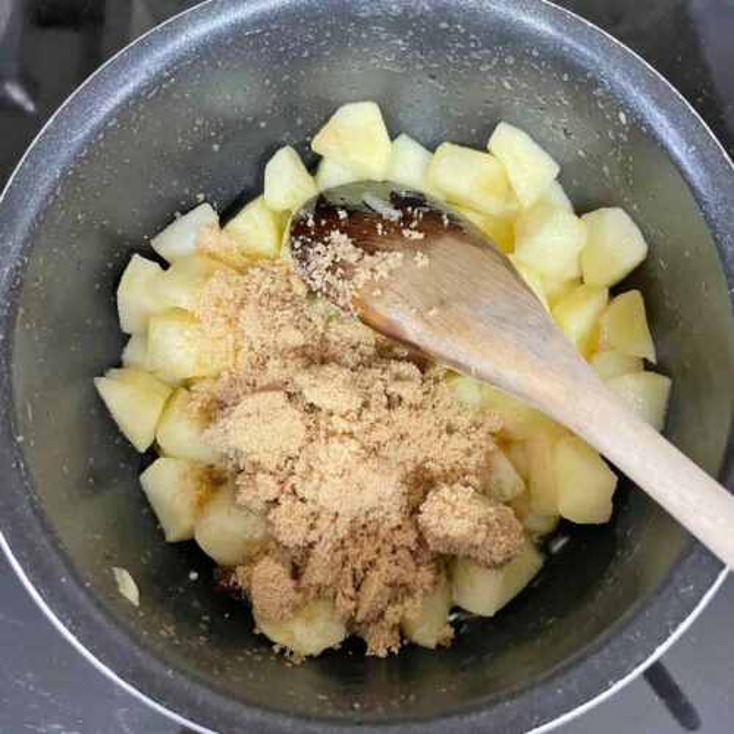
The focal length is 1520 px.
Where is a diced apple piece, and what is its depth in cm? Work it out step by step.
Position in the image: (493, 580)
Edge pixels: (454, 596), (542, 560)
Span in the image = √((542 − 454)² + (596 − 560)²) = 95 px
Actual span ≈ 2.4 cm
Depth = focal length × actual span / span in the image = 1520 × 2.4 / 95 = 38.4 cm
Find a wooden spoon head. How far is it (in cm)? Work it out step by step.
Position in the image: (424, 282)
Edge pixels: (304, 206), (539, 353)
Span in the image = √((539 − 304)² + (353 − 206)²) = 277 px
Actual span ≈ 6.9 cm
Depth = focal length × actual span / span in the image = 1520 × 6.9 / 277 = 37.9 cm
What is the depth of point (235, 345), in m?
0.39
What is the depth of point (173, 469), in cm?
39.7
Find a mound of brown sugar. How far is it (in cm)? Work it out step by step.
Position in the image: (345, 457)
Edge pixels: (234, 272), (424, 592)
Span in the image = √((424 − 234)² + (592 − 272)²) = 372 px
Actual span ≈ 9.2 cm
Depth = focal length × actual span / span in the image = 1520 × 9.2 / 372 = 37.6 cm
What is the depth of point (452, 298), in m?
0.38
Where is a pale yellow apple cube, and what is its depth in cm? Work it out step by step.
Position in the image: (583, 482)
Edge pixels: (568, 436), (595, 523)
Span in the image = √((595 − 568)² + (523 − 436)²) = 91 px
Actual span ≈ 2.3 cm
Depth = focal length × actual span / span in the image = 1520 × 2.3 / 91 = 38.4 cm
